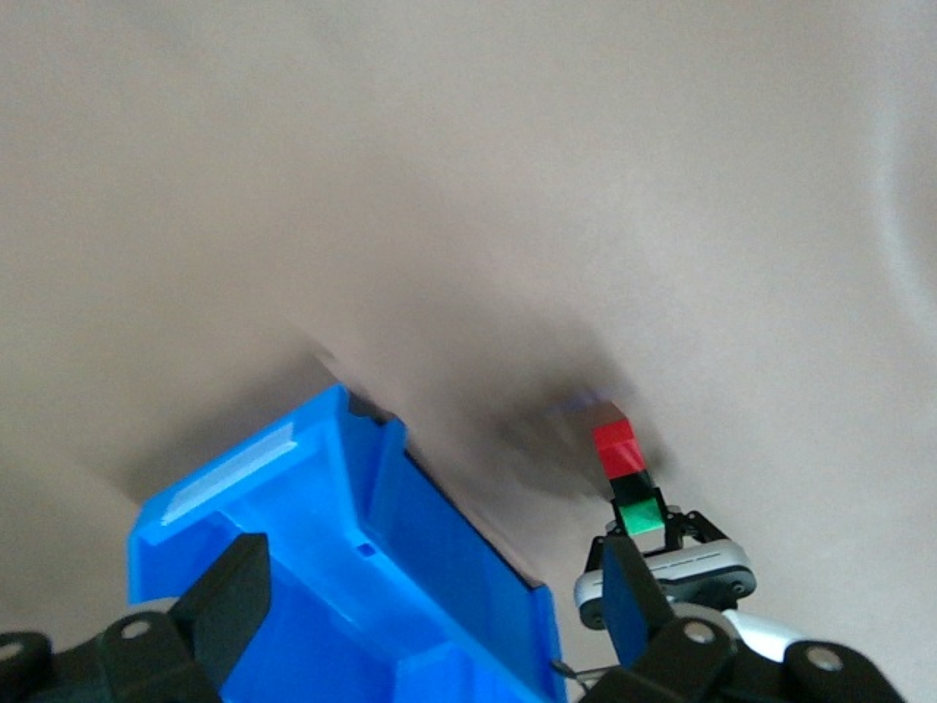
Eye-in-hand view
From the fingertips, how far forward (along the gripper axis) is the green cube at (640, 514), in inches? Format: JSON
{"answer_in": 11.4}

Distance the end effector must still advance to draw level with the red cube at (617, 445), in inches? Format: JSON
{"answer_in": 11.9}

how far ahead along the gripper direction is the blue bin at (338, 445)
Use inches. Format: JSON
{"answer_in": 9.2}

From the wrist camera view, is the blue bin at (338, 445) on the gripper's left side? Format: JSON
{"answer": true}

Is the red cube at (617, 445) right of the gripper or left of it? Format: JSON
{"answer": "right"}

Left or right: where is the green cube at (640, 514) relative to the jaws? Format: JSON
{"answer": "right"}

